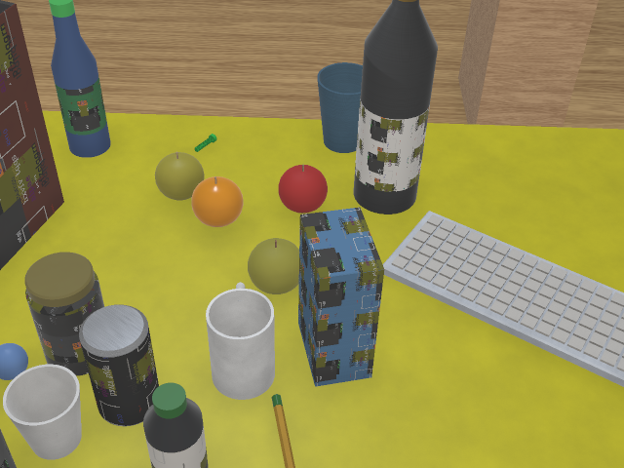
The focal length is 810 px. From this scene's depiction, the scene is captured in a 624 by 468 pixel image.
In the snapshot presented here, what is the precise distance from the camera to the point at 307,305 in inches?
33.98

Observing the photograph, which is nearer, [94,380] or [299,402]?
[94,380]

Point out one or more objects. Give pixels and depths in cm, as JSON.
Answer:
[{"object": "bottle", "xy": [175, 430], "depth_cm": 72.9}, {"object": "cup", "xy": [44, 404], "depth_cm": 82.8}, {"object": "box", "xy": [338, 294], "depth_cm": 79.1}, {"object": "can", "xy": [120, 363], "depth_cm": 76.9}]

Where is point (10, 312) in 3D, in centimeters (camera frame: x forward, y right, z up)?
(95.4, -35.5, -9.2)

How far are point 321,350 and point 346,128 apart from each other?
1.373ft

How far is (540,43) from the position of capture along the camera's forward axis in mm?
2321

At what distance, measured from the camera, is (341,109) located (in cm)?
113.3

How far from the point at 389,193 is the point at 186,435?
46.6cm

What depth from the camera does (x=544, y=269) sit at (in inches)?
39.47

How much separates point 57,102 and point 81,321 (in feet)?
6.66

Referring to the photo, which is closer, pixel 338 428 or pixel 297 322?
pixel 338 428

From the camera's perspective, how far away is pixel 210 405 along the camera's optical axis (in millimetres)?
864

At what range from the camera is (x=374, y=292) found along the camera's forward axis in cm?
79.9

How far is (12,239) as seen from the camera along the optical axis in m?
1.01

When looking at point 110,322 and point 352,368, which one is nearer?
point 110,322

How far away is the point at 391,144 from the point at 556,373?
1.112 feet

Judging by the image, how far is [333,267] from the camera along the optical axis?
77.9cm

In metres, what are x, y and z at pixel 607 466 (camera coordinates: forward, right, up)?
(0.821, 0.300, -0.235)
